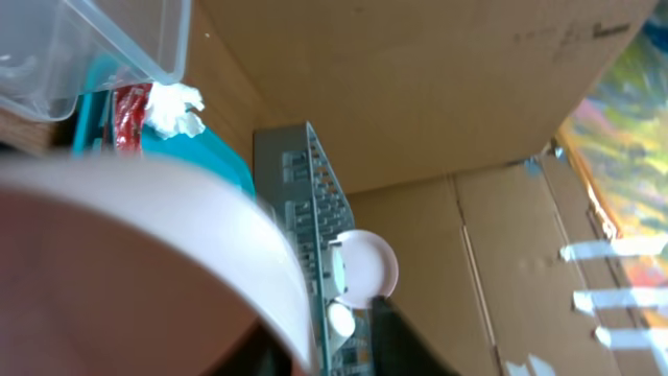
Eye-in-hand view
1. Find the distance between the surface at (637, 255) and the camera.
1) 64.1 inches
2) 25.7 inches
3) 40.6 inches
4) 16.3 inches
3
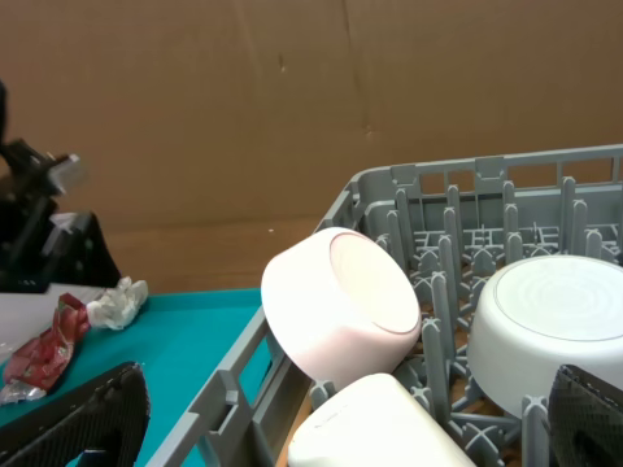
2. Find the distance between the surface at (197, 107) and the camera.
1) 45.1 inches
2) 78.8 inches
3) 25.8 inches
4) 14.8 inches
3
